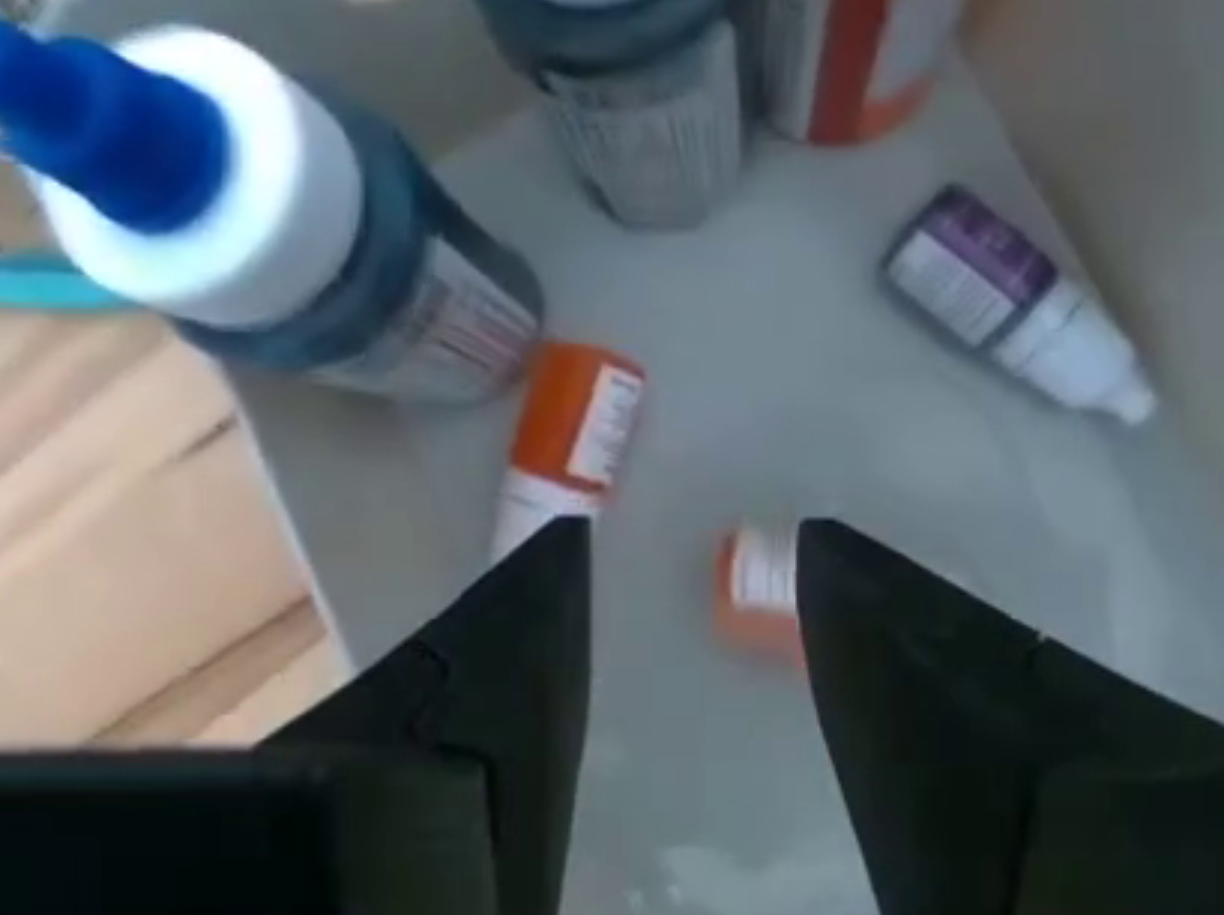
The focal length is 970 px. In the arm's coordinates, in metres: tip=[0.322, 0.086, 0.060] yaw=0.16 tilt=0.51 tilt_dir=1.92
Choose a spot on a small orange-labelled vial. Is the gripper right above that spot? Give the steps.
Small orange-labelled vial: pixel (761, 587)
Where the gripper would land: (709, 564)
Offset right in the picture ≈ 0.010 m
Offset up in the picture ≈ -0.004 m
Picture right, in the arm's axes = (cos(yaw), sin(yaw)) = (cos(0.16), sin(0.16)) = (0.987, 0.159)
Picture up, in the arm's axes = (-sin(yaw), cos(yaw)) = (-0.159, 0.987)
Move = offset right × picture right + offset up × picture up = 0.010 × (0.987, 0.159) + (-0.004) × (-0.159, 0.987) = (0.011, -0.002) m
Goal = tip + move = (0.322, 0.086) + (0.011, -0.002) = (0.333, 0.084) m
Length of the move = √(0.011² + (-0.002)²) = 0.011 m
Lined up (within 0.02 m)? 0.011 < 0.02, so yes
